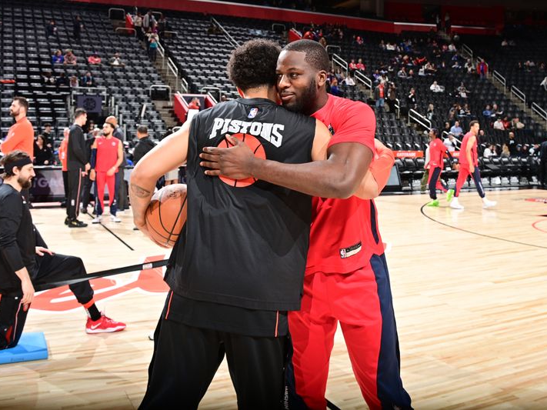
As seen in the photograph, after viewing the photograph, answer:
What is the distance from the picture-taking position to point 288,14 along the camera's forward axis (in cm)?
2659

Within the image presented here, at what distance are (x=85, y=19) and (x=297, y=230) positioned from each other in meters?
21.5

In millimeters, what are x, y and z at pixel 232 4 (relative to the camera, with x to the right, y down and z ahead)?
(-1861, -9153, 25730)

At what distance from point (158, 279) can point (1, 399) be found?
2593 mm

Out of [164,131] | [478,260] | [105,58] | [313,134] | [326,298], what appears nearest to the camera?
[313,134]

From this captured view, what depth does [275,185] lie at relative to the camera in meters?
1.70

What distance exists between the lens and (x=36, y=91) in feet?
48.9

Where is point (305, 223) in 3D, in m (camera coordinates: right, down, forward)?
(0.10, 0.06, 1.78)

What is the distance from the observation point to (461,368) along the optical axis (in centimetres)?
330

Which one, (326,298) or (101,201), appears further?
(101,201)

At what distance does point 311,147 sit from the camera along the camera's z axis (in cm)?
172

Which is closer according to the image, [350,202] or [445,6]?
[350,202]

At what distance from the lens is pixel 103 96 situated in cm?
1502

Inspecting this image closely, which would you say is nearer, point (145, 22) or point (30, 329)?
point (30, 329)

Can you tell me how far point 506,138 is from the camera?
19718 millimetres

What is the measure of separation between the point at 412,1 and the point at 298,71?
3059 centimetres

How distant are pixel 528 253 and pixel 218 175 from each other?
6.06 m

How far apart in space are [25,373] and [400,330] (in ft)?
7.95

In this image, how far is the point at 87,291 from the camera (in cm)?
377

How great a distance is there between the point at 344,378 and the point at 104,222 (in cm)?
656

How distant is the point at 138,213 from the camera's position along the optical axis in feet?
6.23

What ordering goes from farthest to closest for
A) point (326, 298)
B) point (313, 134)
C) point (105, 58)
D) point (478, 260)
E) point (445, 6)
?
point (445, 6), point (105, 58), point (478, 260), point (326, 298), point (313, 134)

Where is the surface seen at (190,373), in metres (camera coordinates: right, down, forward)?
(-0.25, 0.50, 1.69)
